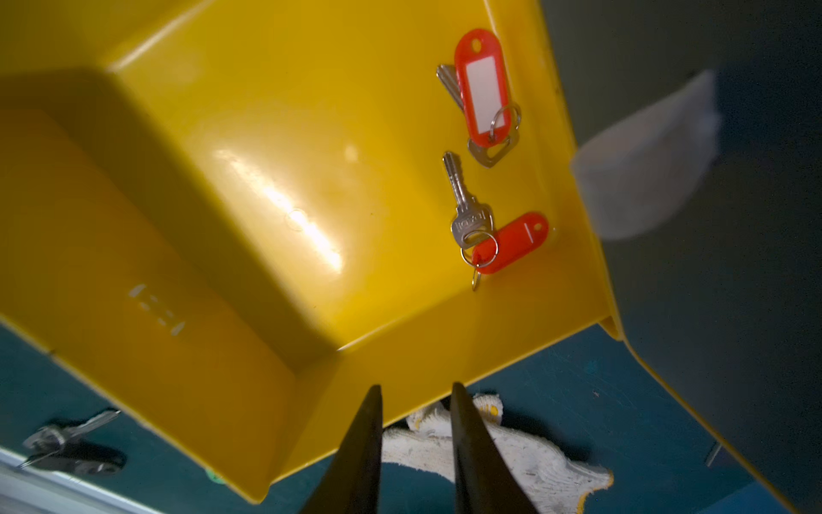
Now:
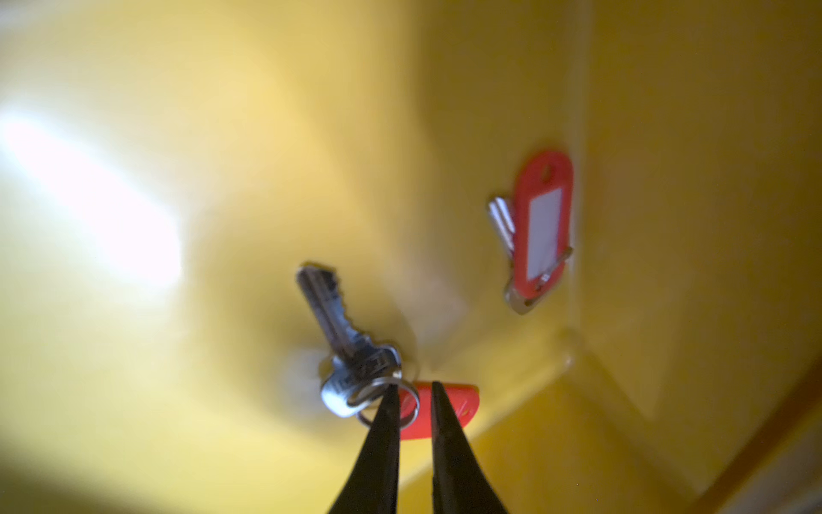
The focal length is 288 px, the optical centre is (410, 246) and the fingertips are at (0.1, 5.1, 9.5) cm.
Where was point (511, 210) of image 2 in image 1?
[454, 74]
